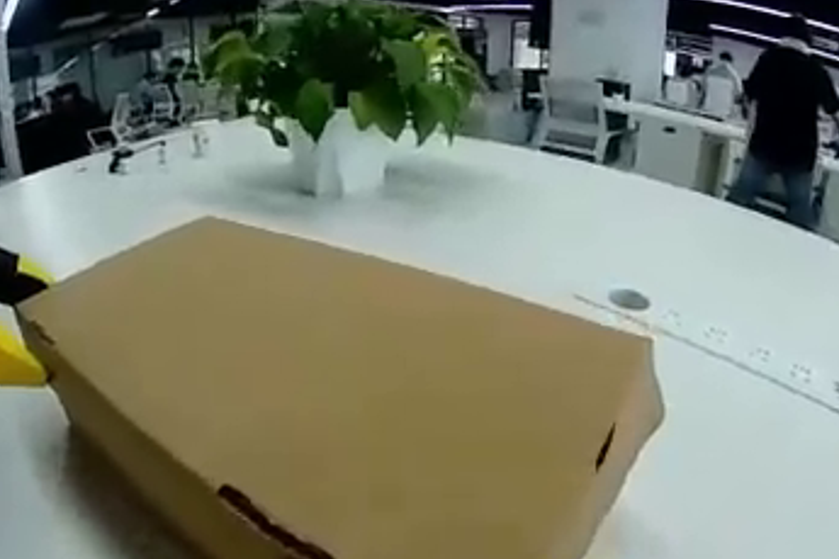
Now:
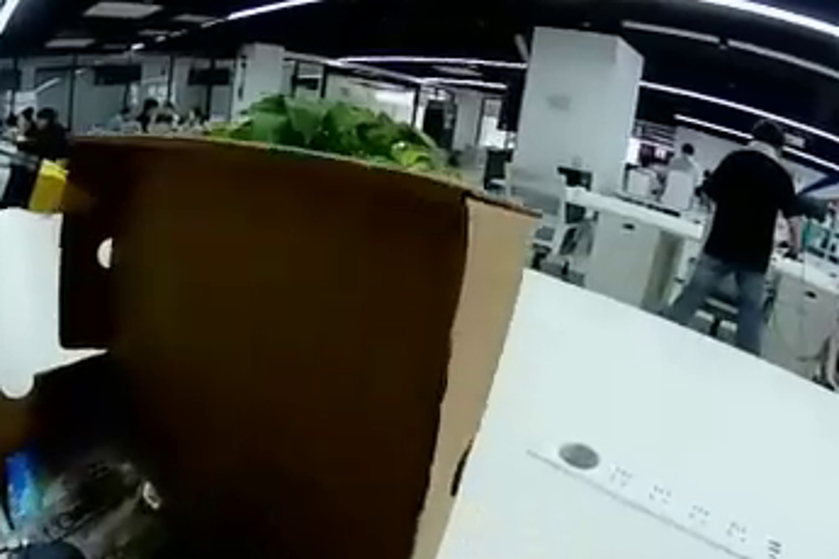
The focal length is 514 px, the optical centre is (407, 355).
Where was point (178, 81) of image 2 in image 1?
[200, 40]
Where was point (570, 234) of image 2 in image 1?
[612, 142]
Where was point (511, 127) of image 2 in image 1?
[543, 45]
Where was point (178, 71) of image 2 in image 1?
[199, 31]
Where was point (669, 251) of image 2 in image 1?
[714, 156]
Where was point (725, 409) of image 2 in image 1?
[778, 269]
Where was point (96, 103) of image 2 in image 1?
[118, 72]
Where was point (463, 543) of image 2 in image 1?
hidden
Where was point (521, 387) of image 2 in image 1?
[565, 246]
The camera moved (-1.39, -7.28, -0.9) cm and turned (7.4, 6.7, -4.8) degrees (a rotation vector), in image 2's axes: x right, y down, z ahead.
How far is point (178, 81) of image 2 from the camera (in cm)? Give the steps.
Same point in image 1: (200, 40)
Lens distortion: too large to triangulate
Estimated depth ≈ 555.3 cm
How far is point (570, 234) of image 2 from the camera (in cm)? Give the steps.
Same point in image 1: (612, 142)
Lens distortion: too large to triangulate
Estimated depth ≈ 320.5 cm
